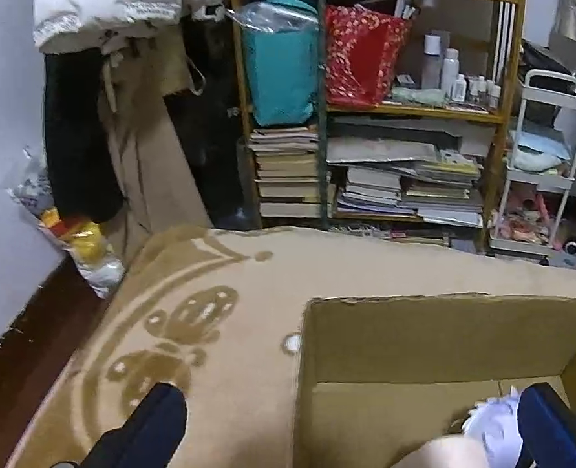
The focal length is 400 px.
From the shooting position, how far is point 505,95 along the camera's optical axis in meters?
0.854

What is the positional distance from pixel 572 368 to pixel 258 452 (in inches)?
11.41

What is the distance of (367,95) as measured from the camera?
0.946m

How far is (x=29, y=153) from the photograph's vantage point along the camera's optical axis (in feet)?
3.057

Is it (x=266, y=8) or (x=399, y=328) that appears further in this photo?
(x=266, y=8)

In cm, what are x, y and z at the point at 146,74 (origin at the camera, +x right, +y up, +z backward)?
(-36.4, 39.8, -90.2)

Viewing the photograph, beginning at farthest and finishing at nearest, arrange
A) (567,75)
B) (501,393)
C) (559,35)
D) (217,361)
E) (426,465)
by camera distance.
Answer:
(559,35) > (567,75) > (217,361) > (501,393) > (426,465)

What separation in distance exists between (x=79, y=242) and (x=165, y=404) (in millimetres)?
1077

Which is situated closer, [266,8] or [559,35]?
[266,8]

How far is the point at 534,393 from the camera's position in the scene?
0.087 metres

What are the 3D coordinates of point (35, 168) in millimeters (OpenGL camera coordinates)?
(-692, 190, -917)

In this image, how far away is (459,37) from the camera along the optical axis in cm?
99.3

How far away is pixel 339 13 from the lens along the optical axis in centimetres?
83.7

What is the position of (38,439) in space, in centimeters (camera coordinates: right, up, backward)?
(-27.5, -20.2, -31.9)

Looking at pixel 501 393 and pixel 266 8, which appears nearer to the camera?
pixel 501 393

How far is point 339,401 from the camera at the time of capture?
0.315 m

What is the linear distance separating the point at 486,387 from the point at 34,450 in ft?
1.500

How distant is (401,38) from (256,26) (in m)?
0.345

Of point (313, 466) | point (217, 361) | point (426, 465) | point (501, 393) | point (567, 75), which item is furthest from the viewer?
point (567, 75)

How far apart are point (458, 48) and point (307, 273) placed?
0.919 meters

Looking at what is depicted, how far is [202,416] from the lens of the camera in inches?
12.76

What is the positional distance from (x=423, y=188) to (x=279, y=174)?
0.405 metres

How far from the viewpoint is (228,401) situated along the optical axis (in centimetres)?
33.5
